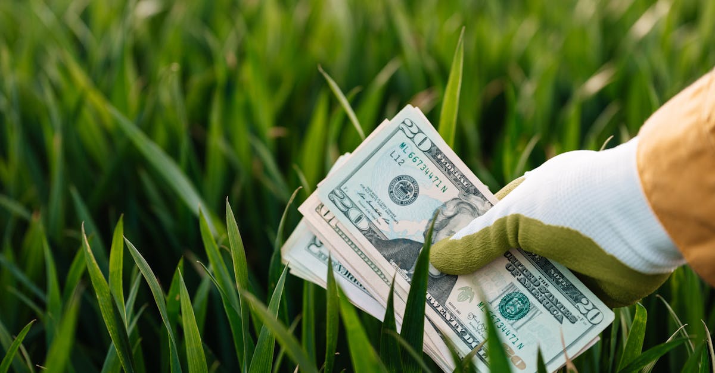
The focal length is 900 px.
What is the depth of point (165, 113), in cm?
68.5
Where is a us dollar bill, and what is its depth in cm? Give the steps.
Location: (315, 270)
Edges: (294, 232), (446, 367)
Size in the image = sqrt((446 - 294)**2 + (367 - 232)**2) = 203 px
Actual size ~ 11.8 cm
Distance from the camera = focal length * actual size / size in the image = 900 * 11.8 / 203 = 52.3 cm
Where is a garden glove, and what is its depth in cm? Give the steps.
Location: (574, 225)
Edges: (435, 244), (662, 227)
Size in the image = sqrt((662 - 435)**2 + (244 - 227)**2) = 228 px
Actual size ~ 11.2 cm
Distance from the camera = focal length * actual size / size in the image = 900 * 11.2 / 228 = 44.2 cm
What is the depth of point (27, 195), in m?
0.659
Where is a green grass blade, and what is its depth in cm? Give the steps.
Location: (240, 279)
Edges: (227, 199), (246, 369)
Size in the image = sqrt((246 - 227)**2 + (369 - 199)**2) = 171 px
Actual size ~ 8.7 cm
Distance from the camera = focal length * actual size / size in the image = 900 * 8.7 / 171 = 45.8 cm
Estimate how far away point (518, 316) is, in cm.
49.9
